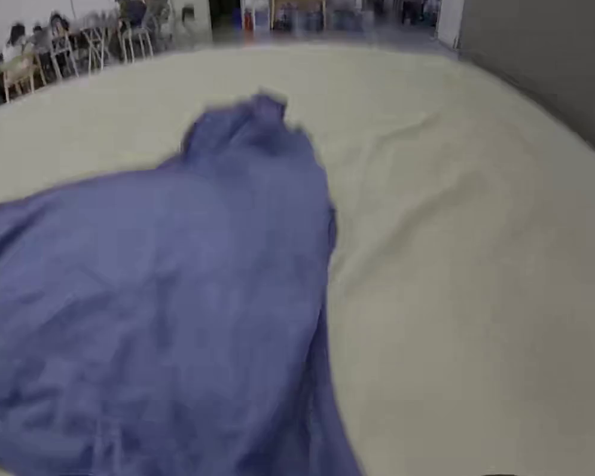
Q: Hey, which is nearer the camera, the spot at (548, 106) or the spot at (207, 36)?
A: spot at (548, 106)
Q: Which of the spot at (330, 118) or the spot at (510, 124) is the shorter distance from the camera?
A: spot at (330, 118)
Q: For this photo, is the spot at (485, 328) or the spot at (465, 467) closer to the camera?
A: spot at (465, 467)
